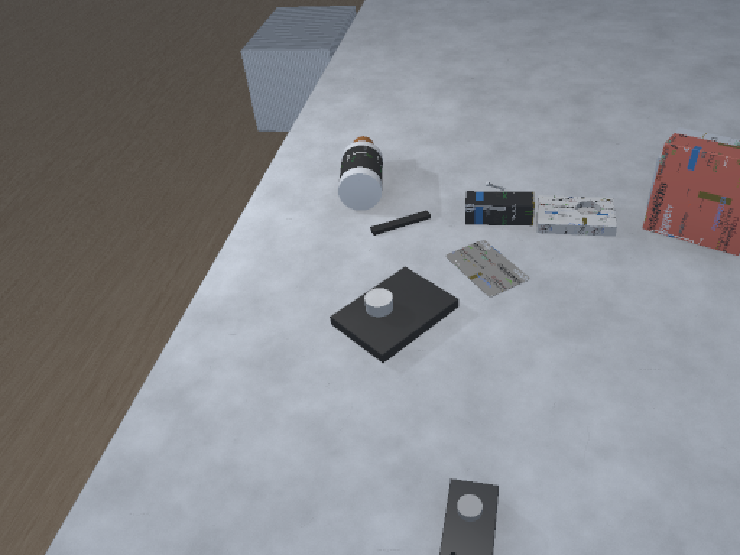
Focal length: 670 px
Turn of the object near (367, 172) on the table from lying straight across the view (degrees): 88 degrees
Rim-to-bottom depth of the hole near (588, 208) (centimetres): 0.9 centimeters
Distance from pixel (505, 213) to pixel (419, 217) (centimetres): 10.3 centimeters
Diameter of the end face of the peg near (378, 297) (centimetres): 2.9 centimeters
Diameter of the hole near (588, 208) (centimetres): 2.9 centimeters
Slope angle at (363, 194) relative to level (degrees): 90 degrees
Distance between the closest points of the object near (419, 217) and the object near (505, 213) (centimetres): 4.2 centimeters
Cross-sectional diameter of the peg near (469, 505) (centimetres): 1.9 centimeters
